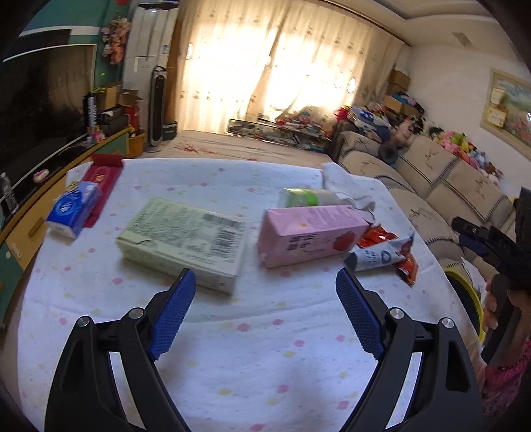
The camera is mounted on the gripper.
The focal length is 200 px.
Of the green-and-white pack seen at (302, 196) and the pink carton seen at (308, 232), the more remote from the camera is the green-and-white pack.
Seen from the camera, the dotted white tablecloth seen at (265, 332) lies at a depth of 5.8 in.
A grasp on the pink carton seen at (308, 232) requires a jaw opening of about 2.3 in.
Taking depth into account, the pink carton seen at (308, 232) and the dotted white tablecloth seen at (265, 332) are 3.8 in apart.
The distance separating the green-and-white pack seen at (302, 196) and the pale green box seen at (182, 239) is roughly 5.7 in.
